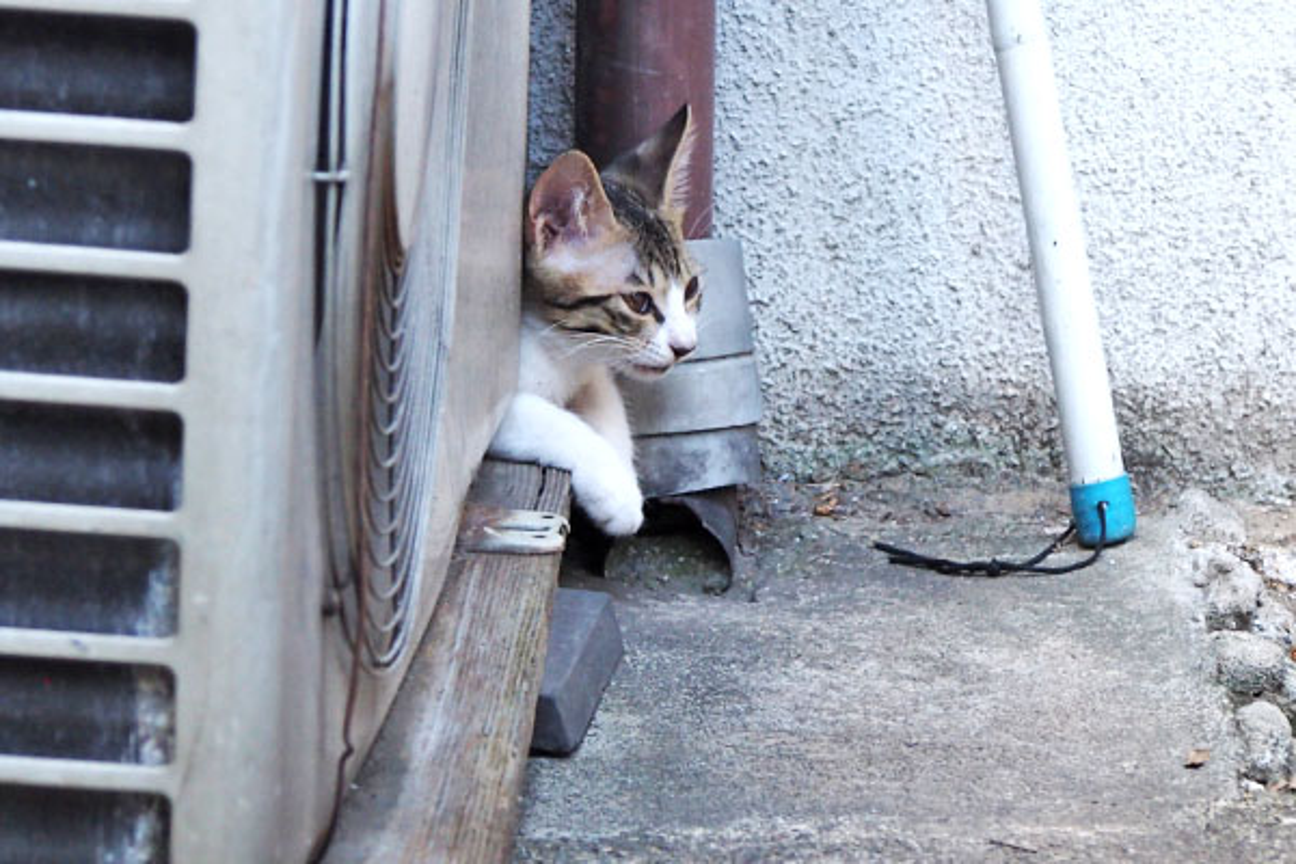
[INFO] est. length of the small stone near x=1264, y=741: 4 centimetres.
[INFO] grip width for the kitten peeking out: 10 centimetres.
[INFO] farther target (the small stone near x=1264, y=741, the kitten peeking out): The kitten peeking out.
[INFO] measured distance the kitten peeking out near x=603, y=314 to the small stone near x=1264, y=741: 50 centimetres.
